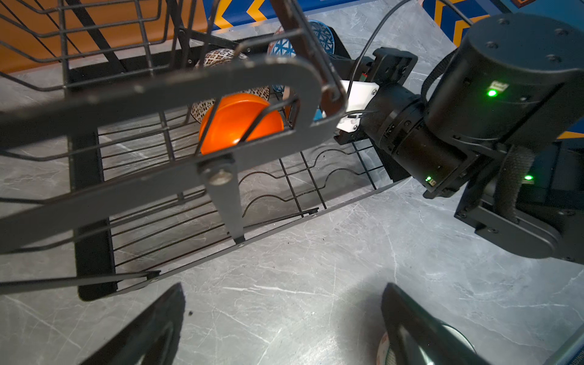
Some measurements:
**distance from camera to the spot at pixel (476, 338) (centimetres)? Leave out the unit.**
29.2

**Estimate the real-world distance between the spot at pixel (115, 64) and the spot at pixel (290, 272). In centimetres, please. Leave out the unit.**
36.4

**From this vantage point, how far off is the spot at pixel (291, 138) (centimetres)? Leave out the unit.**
7.3

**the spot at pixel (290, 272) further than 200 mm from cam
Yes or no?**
yes

